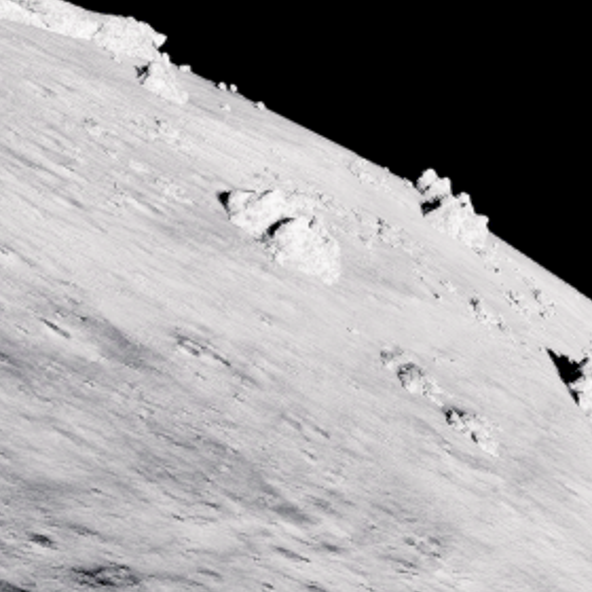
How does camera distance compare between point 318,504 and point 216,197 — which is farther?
point 216,197

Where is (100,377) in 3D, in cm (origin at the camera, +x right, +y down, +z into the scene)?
(-499, 207, 1845)

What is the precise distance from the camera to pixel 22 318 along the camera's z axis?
1875 centimetres

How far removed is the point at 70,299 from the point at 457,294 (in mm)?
32271

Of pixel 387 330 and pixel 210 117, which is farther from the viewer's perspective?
pixel 210 117

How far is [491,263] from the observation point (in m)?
59.3

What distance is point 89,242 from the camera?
2543cm

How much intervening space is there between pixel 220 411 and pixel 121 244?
9.43 meters

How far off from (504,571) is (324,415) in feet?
25.4

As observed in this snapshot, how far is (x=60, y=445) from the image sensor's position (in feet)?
50.5

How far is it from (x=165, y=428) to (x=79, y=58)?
3869 centimetres

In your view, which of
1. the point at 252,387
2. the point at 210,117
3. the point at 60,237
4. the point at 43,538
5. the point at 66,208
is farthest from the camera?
the point at 210,117

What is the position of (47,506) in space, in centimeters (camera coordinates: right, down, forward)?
(-458, 391, 1356)

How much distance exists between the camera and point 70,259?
23452 millimetres

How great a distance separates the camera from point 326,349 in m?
29.1

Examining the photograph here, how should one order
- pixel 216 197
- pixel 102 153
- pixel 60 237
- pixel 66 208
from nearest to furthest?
1. pixel 60 237
2. pixel 66 208
3. pixel 102 153
4. pixel 216 197

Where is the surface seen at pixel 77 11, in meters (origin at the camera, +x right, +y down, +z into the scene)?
(-18.01, -23.91, 57.39)

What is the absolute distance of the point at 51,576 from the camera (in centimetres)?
1204

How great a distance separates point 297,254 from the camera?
1389 inches

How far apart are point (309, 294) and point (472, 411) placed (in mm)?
9796

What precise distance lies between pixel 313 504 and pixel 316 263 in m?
18.0

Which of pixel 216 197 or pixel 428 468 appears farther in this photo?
pixel 216 197

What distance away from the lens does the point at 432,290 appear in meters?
45.2
